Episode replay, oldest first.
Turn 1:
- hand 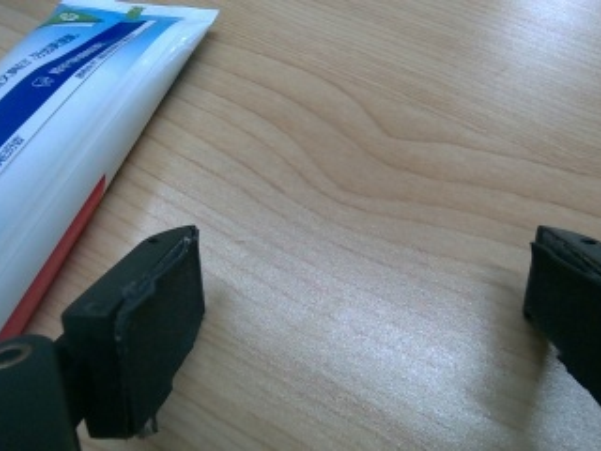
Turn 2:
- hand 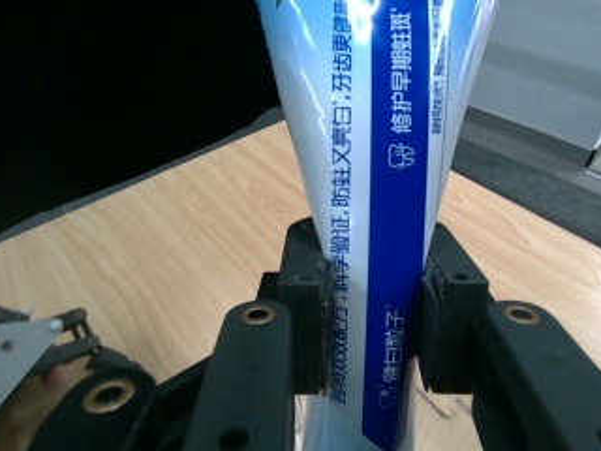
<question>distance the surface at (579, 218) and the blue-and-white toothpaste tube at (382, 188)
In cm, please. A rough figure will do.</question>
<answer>146 cm</answer>
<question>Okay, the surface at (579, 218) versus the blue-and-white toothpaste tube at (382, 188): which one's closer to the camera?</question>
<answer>the blue-and-white toothpaste tube at (382, 188)</answer>
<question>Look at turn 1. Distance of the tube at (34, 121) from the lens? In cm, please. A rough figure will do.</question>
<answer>10 cm</answer>
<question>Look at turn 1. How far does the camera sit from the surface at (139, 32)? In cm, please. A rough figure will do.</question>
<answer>14 cm</answer>
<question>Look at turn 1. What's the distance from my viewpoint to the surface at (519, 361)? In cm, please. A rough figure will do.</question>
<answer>9 cm</answer>
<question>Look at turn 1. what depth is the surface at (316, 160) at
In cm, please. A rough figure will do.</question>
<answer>13 cm</answer>
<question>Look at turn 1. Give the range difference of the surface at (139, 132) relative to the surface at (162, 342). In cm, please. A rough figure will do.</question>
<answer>6 cm</answer>
